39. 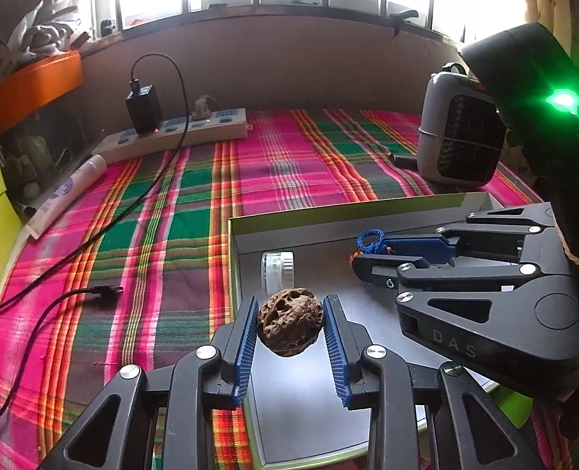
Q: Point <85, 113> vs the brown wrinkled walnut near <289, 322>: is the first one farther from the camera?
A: Yes.
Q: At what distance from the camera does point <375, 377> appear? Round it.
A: About 0.07 m from the camera.
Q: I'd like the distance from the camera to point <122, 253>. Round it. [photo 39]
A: Roughly 0.19 m from the viewpoint.
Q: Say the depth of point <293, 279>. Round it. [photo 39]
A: The depth is 0.15 m.
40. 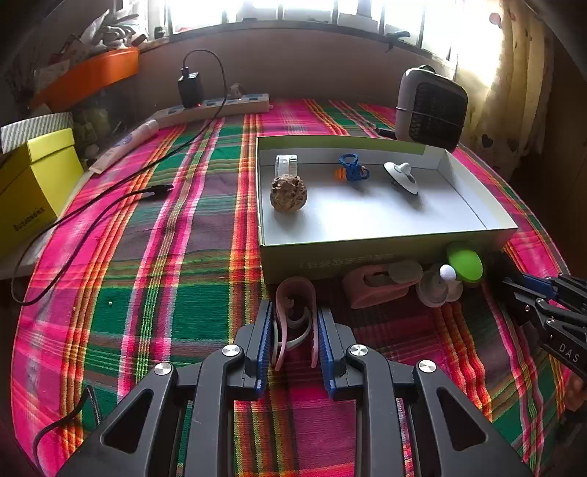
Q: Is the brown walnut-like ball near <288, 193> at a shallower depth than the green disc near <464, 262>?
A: No.
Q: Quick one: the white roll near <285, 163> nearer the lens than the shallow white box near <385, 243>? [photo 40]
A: No.
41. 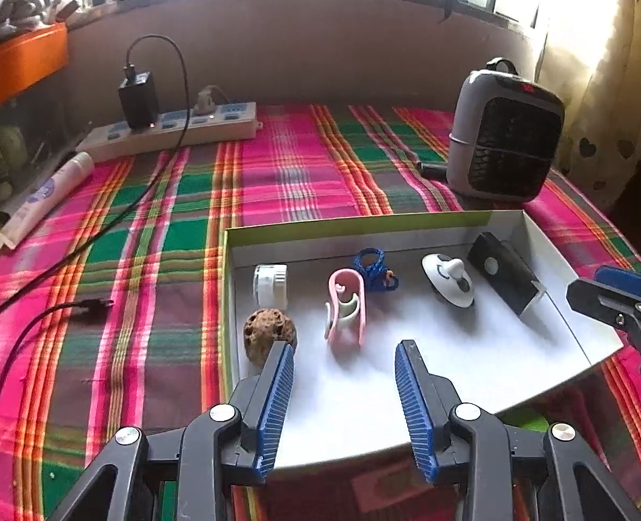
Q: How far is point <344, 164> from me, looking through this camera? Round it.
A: Looks like 0.34 m.
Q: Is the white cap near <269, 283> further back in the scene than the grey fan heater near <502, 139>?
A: No.
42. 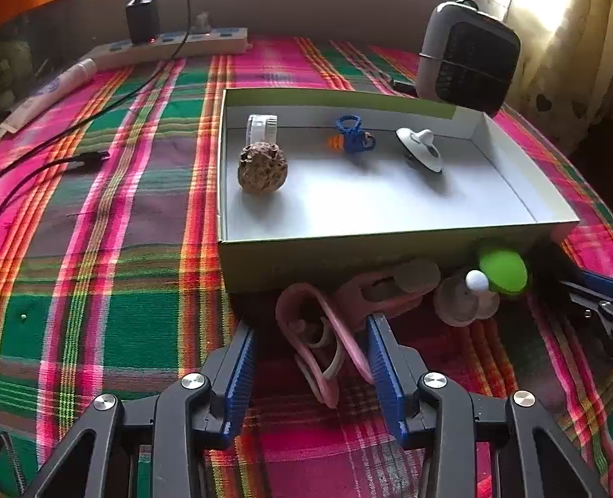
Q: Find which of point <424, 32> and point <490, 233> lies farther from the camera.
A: point <424, 32>
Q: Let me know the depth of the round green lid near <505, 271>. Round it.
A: About 0.13 m from the camera.
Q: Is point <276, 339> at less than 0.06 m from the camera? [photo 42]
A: No.
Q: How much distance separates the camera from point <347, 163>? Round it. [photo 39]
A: About 0.29 m.
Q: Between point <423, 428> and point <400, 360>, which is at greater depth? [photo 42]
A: Looks like point <400, 360>.
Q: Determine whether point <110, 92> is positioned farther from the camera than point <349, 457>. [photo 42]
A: Yes.
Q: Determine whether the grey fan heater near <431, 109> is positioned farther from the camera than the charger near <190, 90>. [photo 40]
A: No.
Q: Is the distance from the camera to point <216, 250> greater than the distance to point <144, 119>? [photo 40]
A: No.
